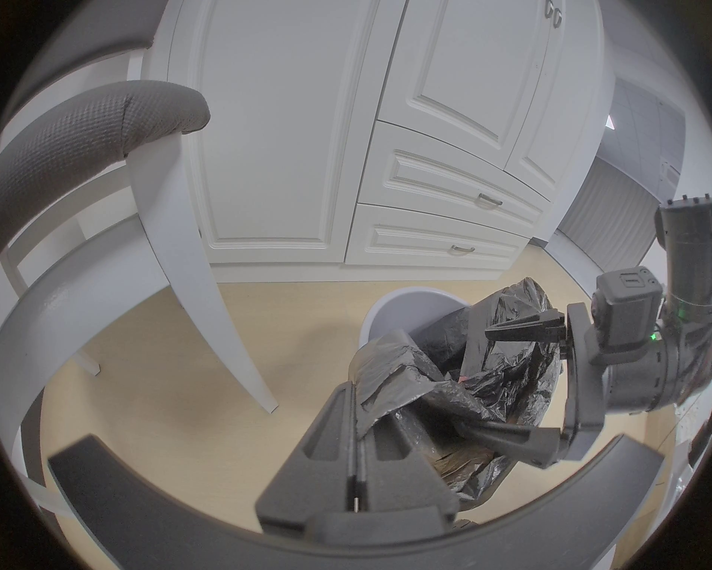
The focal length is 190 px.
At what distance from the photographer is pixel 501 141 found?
13.94 inches

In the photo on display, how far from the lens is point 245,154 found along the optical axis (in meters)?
0.295

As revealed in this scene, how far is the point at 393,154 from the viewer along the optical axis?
1.175 ft

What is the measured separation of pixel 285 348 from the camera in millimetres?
423

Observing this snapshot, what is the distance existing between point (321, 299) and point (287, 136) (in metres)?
0.407

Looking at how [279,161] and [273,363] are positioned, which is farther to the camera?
[273,363]

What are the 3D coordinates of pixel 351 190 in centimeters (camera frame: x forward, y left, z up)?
(40.0, 1.0, 20.8)

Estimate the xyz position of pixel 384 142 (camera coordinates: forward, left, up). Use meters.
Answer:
(0.337, -0.058, 0.290)

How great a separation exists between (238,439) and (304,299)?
37.3 centimetres

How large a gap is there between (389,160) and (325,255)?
0.282 meters

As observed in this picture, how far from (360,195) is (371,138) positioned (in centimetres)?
12.4

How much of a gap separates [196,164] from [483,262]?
0.939 meters

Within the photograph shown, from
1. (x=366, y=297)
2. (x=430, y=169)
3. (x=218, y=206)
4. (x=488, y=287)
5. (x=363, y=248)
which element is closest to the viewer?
(x=218, y=206)

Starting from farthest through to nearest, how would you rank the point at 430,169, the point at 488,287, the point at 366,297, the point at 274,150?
the point at 488,287 > the point at 366,297 > the point at 430,169 > the point at 274,150

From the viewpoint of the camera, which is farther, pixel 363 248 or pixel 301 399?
pixel 363 248

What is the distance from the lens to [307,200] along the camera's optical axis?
39.5 cm

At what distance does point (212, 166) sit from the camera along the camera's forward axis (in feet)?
0.946

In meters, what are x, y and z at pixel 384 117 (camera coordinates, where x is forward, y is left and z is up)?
(0.300, -0.055, 0.323)

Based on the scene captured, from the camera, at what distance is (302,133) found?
0.297 meters

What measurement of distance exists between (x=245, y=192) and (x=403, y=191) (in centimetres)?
35.2

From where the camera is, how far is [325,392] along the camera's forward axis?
37.2cm

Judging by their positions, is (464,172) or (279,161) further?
(464,172)

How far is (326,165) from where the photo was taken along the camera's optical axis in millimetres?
351
